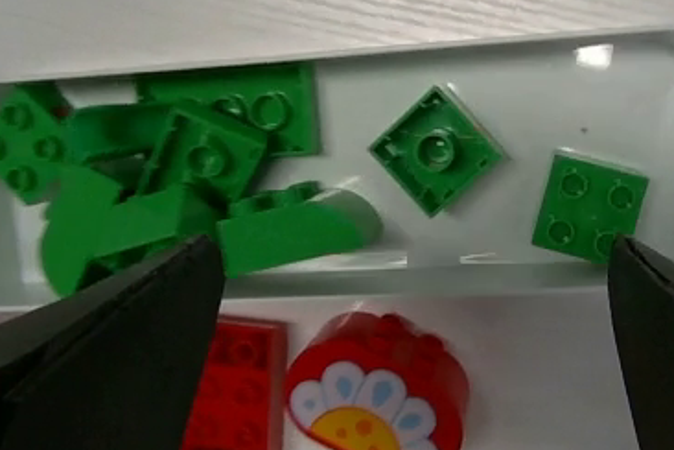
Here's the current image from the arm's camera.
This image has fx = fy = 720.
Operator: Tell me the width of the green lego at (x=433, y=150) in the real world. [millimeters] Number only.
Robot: 33
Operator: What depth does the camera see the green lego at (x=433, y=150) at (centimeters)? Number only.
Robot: 24.3
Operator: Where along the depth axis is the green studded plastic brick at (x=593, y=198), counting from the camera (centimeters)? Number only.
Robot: 24.4
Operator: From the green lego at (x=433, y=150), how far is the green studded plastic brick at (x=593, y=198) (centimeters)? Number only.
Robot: 5.7
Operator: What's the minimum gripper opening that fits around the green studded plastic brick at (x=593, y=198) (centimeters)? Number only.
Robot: 3.1
